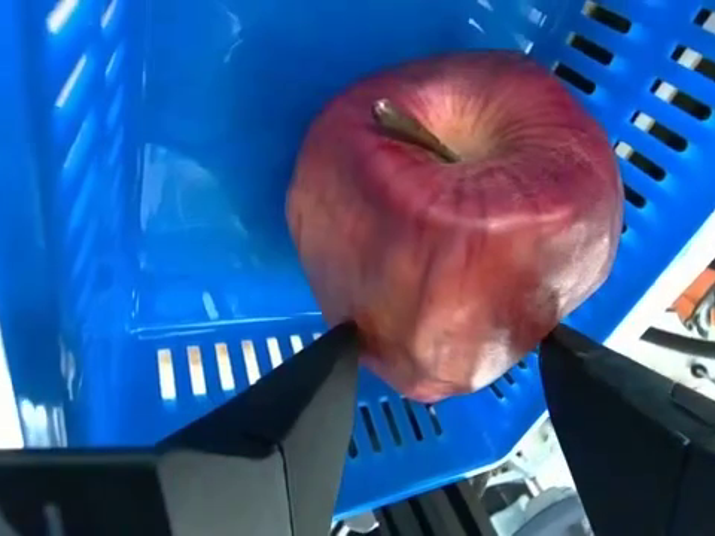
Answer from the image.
If you stood in front of the camera looking at it, would the blue basket seen at (166, 195) be on your right? Format: JSON
Answer: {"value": "yes"}
Swinging the camera right or left would put the blue basket seen at (166, 195) closer to the centre of view. Which is it? Format: JSON
Answer: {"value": "left"}
